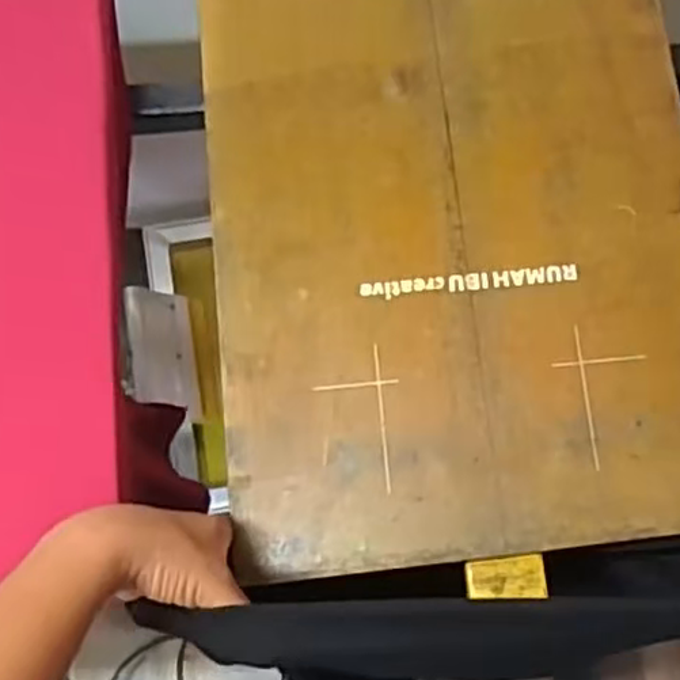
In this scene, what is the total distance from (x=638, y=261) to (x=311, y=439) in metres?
0.301

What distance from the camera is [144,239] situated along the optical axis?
57.00 inches

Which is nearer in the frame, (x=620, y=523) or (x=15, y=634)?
(x=15, y=634)

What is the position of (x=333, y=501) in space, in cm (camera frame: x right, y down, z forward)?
(-0.5, 12.2, 65.2)

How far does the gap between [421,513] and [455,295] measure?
178mm

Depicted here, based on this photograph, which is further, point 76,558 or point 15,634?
point 76,558

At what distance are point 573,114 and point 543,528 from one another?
0.356m

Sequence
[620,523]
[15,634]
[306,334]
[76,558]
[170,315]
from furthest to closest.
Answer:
[170,315]
[306,334]
[620,523]
[76,558]
[15,634]

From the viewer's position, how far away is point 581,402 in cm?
65.9

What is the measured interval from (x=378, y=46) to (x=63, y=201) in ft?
1.180

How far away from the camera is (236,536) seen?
2.129 feet

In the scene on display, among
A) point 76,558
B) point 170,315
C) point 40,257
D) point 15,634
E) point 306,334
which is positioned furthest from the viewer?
point 170,315

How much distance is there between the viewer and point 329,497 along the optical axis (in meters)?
0.654

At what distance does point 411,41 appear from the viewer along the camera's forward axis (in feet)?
2.565

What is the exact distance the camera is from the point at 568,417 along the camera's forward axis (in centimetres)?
65.5

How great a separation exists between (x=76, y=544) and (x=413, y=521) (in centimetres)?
24.7

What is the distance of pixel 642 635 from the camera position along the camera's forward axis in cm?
69.0

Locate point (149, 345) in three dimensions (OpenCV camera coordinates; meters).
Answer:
(-0.274, 0.011, 1.318)

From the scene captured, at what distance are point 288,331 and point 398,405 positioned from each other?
4.14 inches

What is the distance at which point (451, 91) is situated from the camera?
760 millimetres

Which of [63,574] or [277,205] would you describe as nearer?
[63,574]

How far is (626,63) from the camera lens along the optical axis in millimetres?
751

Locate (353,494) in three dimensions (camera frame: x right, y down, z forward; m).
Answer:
(0.011, 0.117, 0.653)
